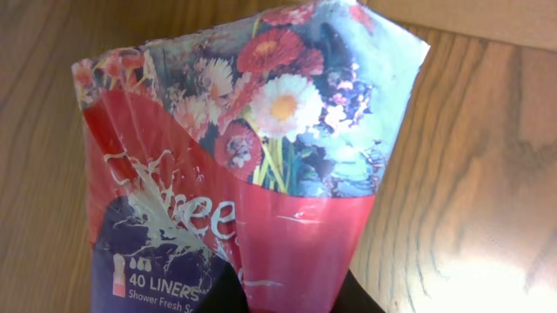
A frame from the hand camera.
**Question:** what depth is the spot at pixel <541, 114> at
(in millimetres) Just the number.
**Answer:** 216

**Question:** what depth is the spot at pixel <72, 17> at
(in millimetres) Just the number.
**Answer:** 263

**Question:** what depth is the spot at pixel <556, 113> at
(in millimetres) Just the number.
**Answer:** 215

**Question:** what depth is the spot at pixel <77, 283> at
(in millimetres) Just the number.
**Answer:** 250

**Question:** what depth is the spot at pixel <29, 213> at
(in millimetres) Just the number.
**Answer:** 258

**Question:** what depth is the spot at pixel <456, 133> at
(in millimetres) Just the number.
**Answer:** 222

